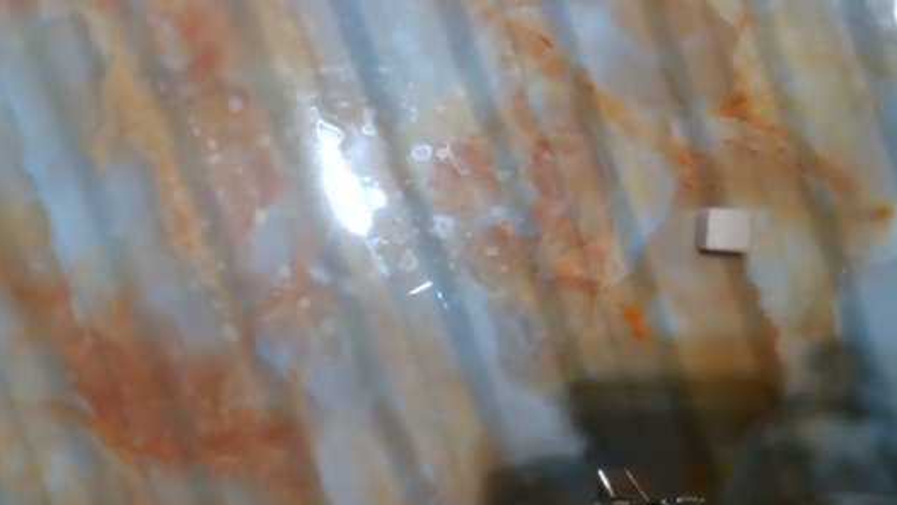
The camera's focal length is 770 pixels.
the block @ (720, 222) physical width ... 0.023 m
